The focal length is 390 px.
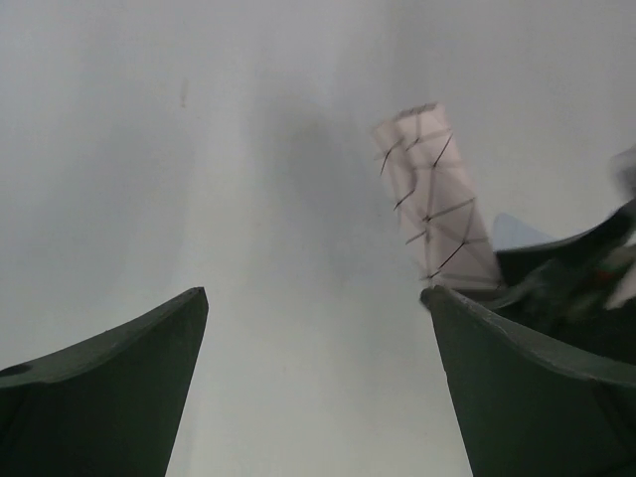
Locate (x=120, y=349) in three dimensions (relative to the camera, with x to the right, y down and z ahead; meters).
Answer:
(-0.046, 0.024, 0.087)

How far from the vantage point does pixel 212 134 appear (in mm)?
321

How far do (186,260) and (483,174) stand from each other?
319mm

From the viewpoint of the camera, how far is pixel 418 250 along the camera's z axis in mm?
280

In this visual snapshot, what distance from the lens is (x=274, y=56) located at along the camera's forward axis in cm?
34.9

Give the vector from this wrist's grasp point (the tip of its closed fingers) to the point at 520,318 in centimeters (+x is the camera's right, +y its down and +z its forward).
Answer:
(10.1, 2.1, 4.3)

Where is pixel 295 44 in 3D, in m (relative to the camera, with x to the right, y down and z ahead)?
(-0.024, -0.183, 0.358)

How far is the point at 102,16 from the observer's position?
30.1cm

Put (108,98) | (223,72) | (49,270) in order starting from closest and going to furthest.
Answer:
(49,270) < (108,98) < (223,72)

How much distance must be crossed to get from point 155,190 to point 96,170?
0.043 m

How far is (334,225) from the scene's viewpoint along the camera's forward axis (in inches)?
13.86

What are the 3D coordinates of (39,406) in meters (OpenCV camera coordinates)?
(-0.045, 0.027, 0.062)

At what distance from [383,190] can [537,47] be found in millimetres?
301

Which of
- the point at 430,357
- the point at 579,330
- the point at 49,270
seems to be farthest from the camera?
the point at 430,357

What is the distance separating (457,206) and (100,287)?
0.263 metres

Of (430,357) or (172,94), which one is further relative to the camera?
(430,357)

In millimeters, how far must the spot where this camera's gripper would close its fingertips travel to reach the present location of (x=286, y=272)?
184

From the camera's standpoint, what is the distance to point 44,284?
0.876 ft

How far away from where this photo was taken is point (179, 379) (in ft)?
0.396

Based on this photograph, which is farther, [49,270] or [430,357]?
[430,357]

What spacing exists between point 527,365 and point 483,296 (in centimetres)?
20.4

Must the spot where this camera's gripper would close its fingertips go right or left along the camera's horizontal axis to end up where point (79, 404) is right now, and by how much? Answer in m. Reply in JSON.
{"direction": "left", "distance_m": 0.043}

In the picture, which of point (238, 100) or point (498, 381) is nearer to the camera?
point (498, 381)

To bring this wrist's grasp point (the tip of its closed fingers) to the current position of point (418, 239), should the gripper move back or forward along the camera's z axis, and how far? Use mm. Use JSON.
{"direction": "forward", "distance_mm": 128}

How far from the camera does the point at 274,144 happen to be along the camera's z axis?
0.340 m

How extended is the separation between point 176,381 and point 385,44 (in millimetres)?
385

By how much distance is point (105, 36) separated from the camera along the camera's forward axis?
0.984ft
